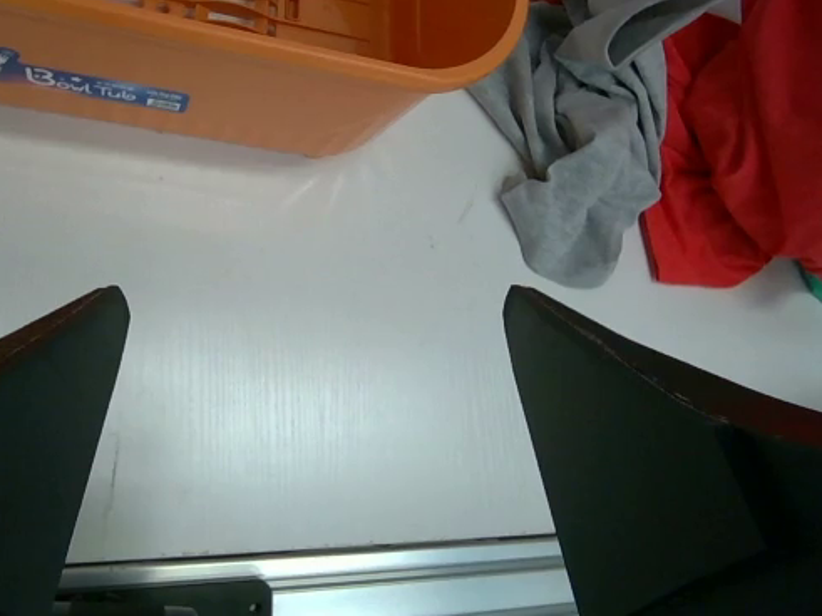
Tell me if the tool tip is pointed at the tub at pixel (333, 89) with no more than 48 millimetres of miss. (Y/N) -> N
Looking at this photo, what's the depth of the tub at pixel (333, 89)? Tell me briefly. -> Maybe 336 millimetres.
